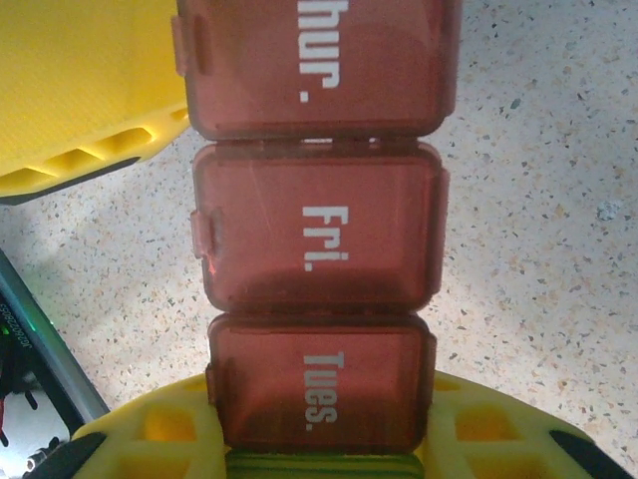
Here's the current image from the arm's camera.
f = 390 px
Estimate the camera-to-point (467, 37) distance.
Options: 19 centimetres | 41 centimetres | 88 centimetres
19 centimetres
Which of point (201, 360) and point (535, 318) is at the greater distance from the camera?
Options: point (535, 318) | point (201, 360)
point (201, 360)
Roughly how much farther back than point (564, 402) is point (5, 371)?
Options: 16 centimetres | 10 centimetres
10 centimetres
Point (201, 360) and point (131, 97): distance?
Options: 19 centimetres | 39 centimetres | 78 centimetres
19 centimetres
